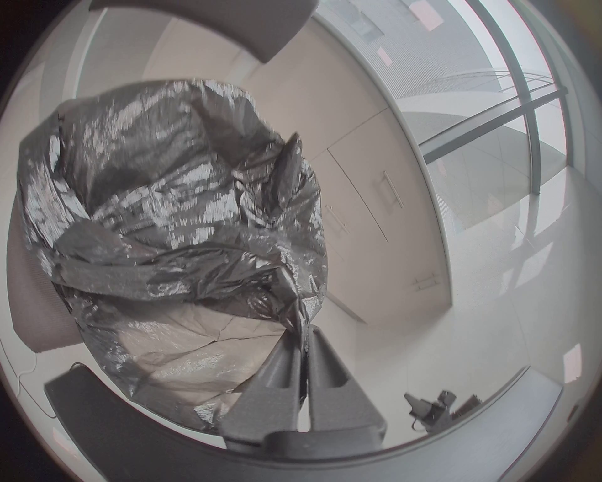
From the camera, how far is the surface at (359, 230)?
The z-distance from the camera to the surface at (359, 230) is 25 in.

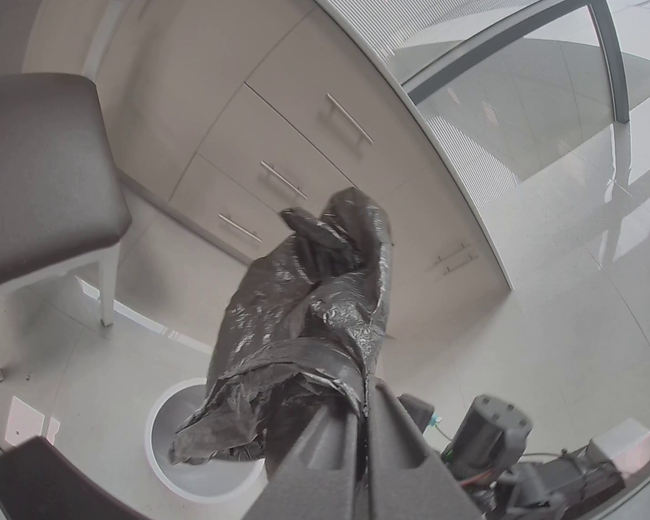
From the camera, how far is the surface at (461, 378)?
The z-distance from the camera to the surface at (461, 378) is 35 in.

